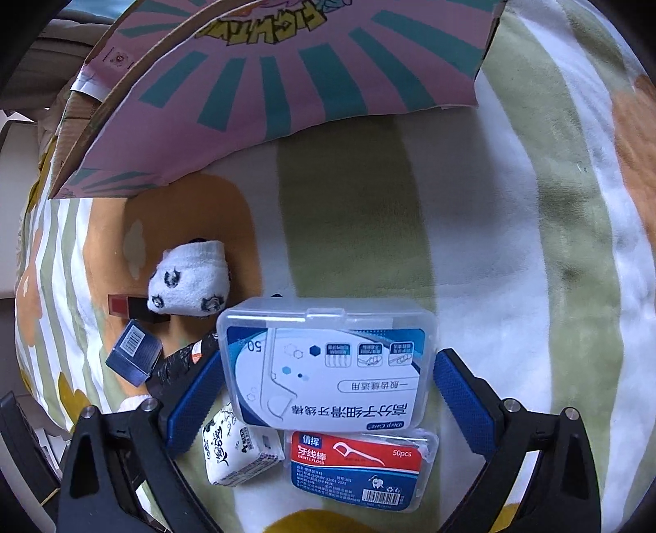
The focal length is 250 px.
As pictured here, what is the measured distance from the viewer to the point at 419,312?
93 mm

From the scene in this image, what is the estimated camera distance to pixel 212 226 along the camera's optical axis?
0.510 feet

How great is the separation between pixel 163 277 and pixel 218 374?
0.228 feet

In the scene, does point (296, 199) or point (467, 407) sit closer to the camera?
point (467, 407)

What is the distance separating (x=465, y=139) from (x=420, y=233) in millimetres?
65

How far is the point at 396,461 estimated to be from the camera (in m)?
0.10

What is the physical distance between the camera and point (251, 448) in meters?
0.11

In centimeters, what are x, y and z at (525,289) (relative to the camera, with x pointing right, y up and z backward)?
(11.1, -0.6, -11.1)

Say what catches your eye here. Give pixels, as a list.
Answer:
- rigid clear floss box (324, 365)
- cardboard box (287, 94)

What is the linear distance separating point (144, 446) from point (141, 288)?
17.6 centimetres

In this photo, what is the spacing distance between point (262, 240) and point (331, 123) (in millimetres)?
84

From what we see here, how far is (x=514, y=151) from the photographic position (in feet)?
0.34

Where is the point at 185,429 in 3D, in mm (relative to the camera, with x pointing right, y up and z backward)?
(-50, -52, -66)

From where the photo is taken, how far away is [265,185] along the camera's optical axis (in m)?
0.14

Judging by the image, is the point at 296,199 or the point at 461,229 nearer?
the point at 461,229

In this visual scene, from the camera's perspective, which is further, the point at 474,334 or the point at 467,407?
the point at 474,334

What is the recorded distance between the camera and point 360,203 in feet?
0.43

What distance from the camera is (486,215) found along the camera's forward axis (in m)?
0.11
